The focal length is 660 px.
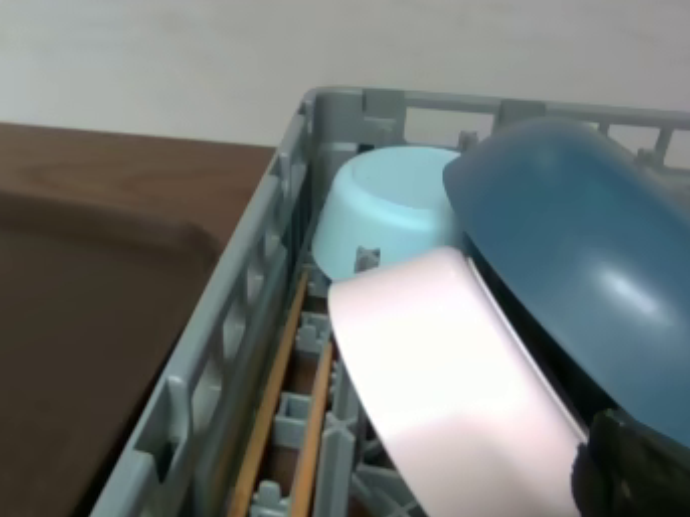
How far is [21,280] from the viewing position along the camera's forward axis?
40.6 cm

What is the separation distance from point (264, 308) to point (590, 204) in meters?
0.161

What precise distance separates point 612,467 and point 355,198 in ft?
0.831

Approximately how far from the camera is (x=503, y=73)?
574mm

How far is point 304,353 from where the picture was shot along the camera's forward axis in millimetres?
364

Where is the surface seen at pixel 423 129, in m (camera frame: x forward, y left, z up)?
(0.487, -0.055, 0.094)

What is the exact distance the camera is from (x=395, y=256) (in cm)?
32.5

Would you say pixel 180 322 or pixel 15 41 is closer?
pixel 180 322

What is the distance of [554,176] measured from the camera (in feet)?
0.799

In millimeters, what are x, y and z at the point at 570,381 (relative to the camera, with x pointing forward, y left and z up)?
(214, -68, -38)

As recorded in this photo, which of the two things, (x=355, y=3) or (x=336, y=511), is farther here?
(x=355, y=3)

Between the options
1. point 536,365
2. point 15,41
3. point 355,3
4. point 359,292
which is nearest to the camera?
point 536,365

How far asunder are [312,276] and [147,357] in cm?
11.6

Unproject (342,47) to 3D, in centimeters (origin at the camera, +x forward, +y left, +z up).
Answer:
(57.3, 0.3, 18.6)

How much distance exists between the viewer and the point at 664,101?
57.7cm

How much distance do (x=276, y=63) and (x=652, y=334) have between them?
0.455 metres

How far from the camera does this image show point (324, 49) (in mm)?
575

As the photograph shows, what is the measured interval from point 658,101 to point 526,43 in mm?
120

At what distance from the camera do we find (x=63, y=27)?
58.3 centimetres

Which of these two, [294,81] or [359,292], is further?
[294,81]

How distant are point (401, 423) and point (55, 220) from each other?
0.369 meters

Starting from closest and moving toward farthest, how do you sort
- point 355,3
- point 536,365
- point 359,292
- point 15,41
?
point 536,365, point 359,292, point 355,3, point 15,41

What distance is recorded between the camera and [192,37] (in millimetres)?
579
